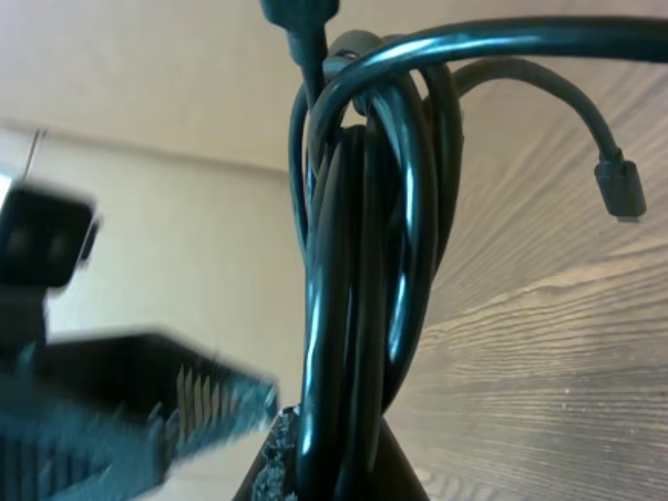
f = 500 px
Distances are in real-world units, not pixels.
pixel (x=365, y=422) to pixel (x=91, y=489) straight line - 0.104 m.
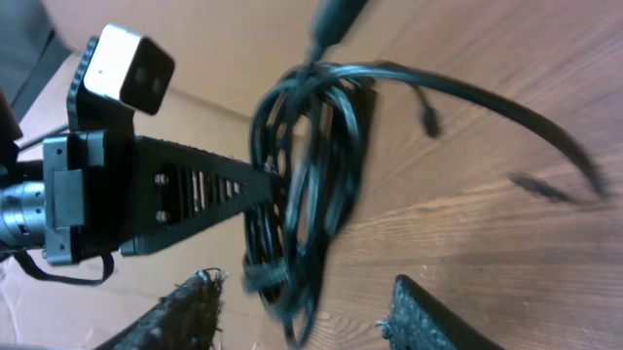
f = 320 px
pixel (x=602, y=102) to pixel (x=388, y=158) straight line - 0.305 m.
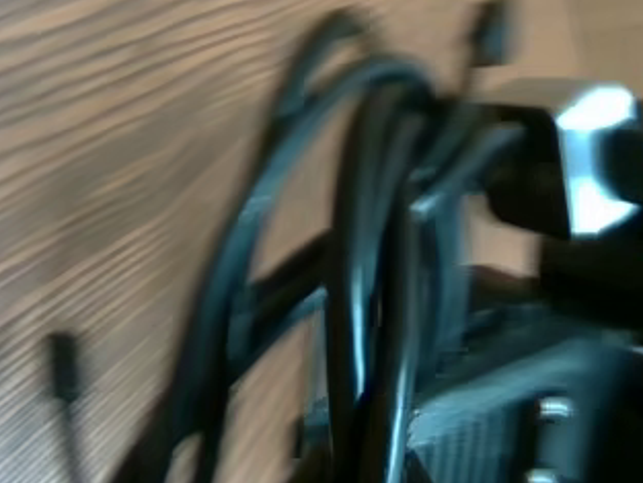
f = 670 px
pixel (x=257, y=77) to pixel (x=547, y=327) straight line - 0.230 m.
